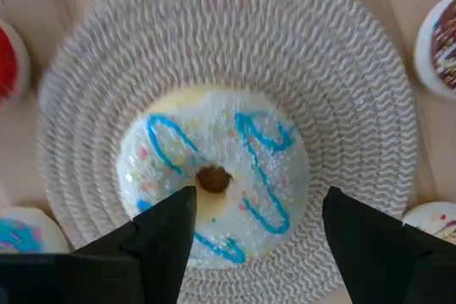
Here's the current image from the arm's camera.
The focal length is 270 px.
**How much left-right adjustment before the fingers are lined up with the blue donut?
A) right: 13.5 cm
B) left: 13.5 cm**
B)

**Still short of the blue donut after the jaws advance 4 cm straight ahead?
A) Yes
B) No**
B)

